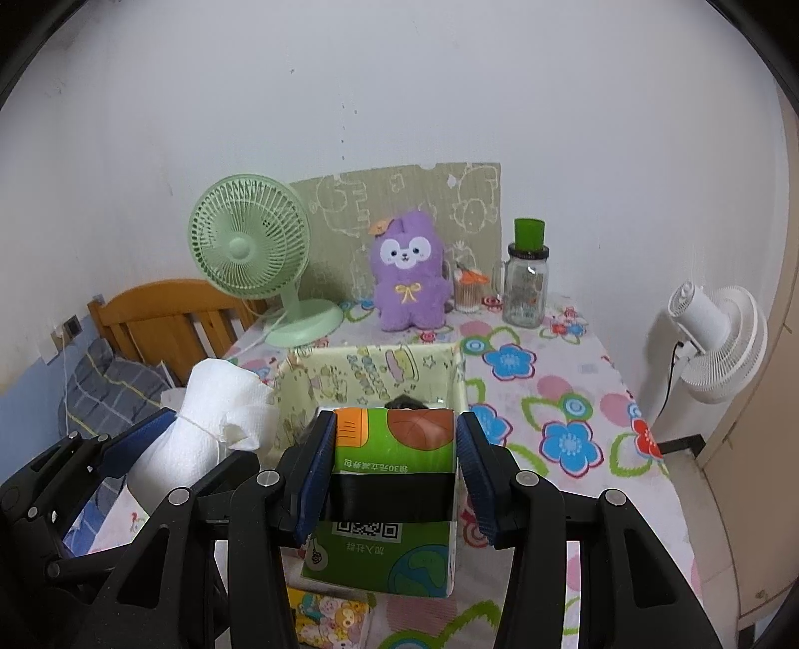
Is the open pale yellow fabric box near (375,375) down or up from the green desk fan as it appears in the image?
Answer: Down
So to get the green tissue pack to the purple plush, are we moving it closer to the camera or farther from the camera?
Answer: Farther
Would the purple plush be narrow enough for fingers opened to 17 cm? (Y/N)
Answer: Y
